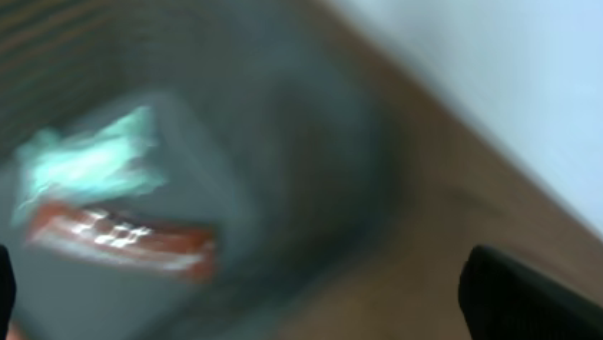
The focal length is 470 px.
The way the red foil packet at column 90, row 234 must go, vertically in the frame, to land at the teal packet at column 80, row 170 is up.
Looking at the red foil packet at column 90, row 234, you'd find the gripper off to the right in this shot.
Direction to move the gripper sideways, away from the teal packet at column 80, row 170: right.
